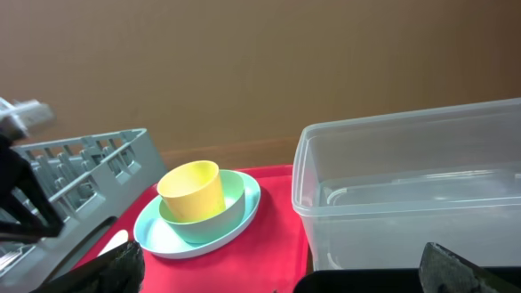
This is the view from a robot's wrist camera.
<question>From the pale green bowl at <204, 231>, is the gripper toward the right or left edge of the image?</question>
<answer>Right</answer>
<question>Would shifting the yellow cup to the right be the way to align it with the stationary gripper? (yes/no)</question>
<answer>Yes</answer>
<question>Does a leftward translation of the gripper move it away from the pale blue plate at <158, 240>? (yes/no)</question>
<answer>No</answer>
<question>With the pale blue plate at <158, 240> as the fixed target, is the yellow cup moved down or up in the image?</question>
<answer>Down</answer>
